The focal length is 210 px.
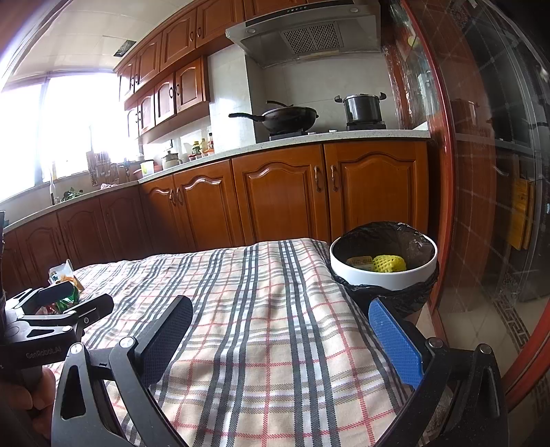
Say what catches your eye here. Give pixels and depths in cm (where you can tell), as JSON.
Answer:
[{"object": "black bag", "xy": [395, 299]}, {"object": "white-rimmed bin", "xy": [382, 275], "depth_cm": 25.8}]

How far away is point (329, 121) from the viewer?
1230 mm

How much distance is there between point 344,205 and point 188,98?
1.336 metres

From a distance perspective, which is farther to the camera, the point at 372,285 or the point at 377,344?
the point at 372,285

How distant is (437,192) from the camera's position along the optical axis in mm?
715

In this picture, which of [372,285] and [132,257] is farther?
[132,257]

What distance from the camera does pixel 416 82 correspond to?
2.392ft

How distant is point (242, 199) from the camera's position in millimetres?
1023

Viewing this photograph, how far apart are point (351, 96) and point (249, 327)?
1.107 meters

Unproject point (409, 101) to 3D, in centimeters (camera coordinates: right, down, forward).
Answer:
(79.4, -80.3, 90.1)

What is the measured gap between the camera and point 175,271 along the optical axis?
0.409 meters

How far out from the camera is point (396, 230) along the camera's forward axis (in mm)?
393

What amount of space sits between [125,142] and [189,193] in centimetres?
128.7

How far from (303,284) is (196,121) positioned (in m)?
1.804

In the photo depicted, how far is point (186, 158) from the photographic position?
1665 mm

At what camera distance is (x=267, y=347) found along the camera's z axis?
19.3 centimetres

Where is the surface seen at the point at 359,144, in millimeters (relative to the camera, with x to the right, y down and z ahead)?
(322, -361, 743)

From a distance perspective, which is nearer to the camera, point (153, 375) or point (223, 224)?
point (153, 375)
